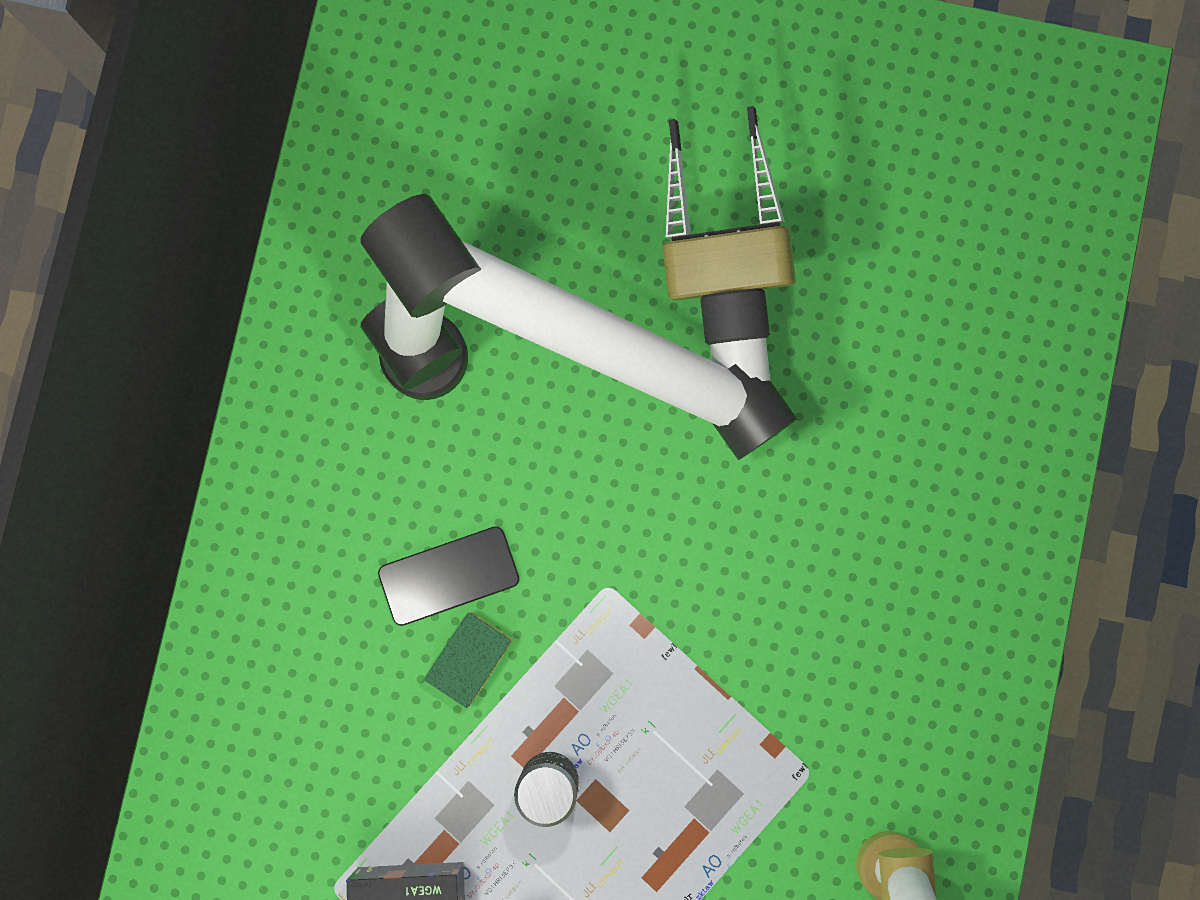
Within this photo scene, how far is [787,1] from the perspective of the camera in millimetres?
1732

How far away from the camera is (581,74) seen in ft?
5.654

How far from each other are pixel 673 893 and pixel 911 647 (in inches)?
15.26

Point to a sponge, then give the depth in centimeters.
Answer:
[468,659], 161.7 centimeters

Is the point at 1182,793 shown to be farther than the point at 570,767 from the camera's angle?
Yes

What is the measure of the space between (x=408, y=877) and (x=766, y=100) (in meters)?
0.979

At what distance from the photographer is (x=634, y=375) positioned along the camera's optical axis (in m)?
1.420

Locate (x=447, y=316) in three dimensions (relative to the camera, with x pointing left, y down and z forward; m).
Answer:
(0.179, -0.157, 1.694)

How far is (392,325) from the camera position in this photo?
1447 mm

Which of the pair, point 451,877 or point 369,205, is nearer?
point 451,877

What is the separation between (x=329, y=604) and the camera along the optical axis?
1661mm

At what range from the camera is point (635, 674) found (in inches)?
64.97

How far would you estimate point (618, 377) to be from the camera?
4.674ft

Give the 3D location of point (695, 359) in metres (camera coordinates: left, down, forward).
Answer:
(-0.096, -0.091, 1.452)

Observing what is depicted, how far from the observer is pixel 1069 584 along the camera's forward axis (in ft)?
5.448

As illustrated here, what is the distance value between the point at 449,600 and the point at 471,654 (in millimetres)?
72

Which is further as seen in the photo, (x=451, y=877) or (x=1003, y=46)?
(x=1003, y=46)

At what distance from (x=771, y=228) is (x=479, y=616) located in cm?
55.3
